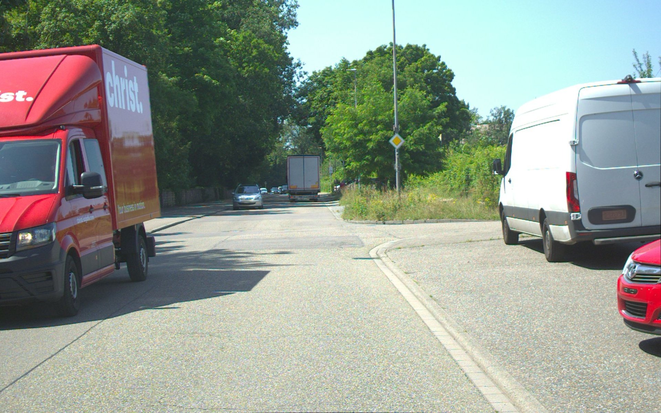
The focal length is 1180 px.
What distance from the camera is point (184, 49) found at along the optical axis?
7333 centimetres

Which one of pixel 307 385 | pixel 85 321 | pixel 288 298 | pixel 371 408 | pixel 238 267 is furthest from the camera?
pixel 238 267

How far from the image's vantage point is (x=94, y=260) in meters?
14.2

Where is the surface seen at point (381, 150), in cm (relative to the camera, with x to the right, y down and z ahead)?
(268, -257, 5929)

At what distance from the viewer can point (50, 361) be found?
32.8ft

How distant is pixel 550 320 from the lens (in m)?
11.8

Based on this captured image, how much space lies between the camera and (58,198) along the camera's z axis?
44.3 feet

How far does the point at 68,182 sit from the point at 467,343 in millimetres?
5469

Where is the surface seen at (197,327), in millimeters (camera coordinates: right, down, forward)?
(-1328, 1263, 11962)

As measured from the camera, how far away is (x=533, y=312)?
40.9 ft

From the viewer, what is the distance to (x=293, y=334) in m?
11.4

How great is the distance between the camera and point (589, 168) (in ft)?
53.7

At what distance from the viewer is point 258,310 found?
13.4m

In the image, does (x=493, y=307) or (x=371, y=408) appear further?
(x=493, y=307)

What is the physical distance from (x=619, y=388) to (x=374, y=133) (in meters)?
51.7

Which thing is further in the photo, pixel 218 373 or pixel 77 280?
pixel 77 280

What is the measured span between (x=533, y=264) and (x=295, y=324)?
6.77 m

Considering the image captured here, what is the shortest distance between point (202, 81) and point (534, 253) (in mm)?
56296

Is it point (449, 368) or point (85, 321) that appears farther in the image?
point (85, 321)

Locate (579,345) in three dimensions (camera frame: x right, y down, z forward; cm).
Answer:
(215, 121, 1011)

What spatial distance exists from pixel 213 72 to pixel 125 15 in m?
16.5

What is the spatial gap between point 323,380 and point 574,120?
29.6ft

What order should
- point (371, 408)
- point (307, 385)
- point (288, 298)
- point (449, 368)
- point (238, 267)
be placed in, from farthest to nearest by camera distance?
point (238, 267) → point (288, 298) → point (449, 368) → point (307, 385) → point (371, 408)
